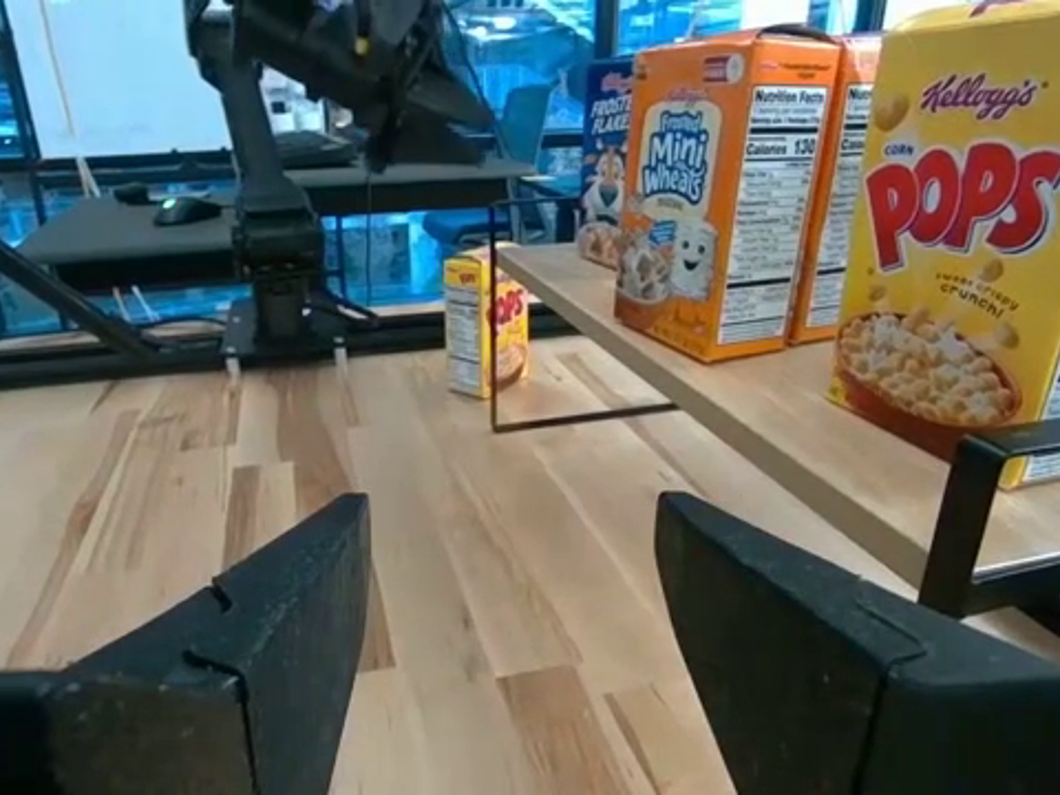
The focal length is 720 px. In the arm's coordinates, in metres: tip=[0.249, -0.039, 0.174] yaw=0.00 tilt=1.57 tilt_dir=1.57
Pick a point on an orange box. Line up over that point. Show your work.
Orange box: at (846, 129)
Where the gripper would land: below the image
Offset right in the image: about 0.138 m
Offset up in the image: about 0.196 m
Image right, in the arm's axes = (cos(yaw), sin(yaw)) = (cos(0.00), sin(0.00)) = (1.000, 0.000)
Image up, in the arm's axes = (-sin(yaw), cos(yaw)) = (0.000, 1.000)
Move = offset right * image right + offset up * image up = 0.138 * (1.000, 0.000) + 0.196 * (0.000, 1.000) = (0.138, 0.196) m
New position = tip + move = (0.249, -0.039) + (0.138, 0.196) = (0.387, 0.157) m
Length of the move = sqrt(0.138^2 + 0.196^2) = 0.240 m
Already lined up (within 0.02 m)? 0.240 >= 0.02, so no
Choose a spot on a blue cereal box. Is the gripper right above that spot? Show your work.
Blue cereal box: at (610, 73)
Where the gripper would land: below the image
Offset right in the image: about 0.080 m
Offset up in the image: about 0.369 m
Image right, in the arm's axes = (cos(yaw), sin(yaw)) = (cos(0.00), sin(0.00)) = (1.000, 0.000)
Image up, in the arm's axes = (-sin(yaw), cos(yaw)) = (0.000, 1.000)
Move = offset right * image right + offset up * image up = 0.080 * (1.000, 0.000) + 0.369 * (0.000, 1.000) = (0.080, 0.369) m
New position = tip + move = (0.249, -0.039) + (0.080, 0.369) = (0.329, 0.330) m
Length of the move = sqrt(0.080^2 + 0.369^2) = 0.378 m
Lined up (within 0.02 m)? 0.378 >= 0.02, so no
